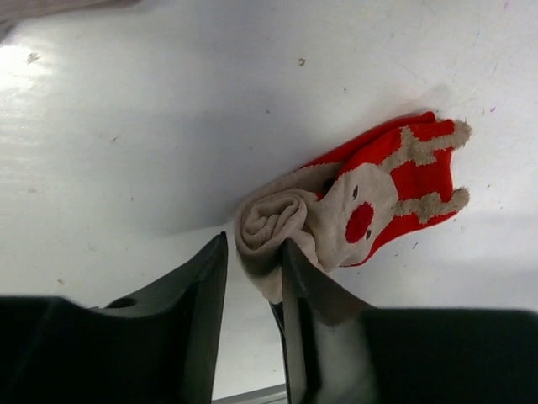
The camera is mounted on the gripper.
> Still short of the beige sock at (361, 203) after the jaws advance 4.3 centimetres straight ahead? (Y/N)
N
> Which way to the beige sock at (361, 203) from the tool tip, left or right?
right
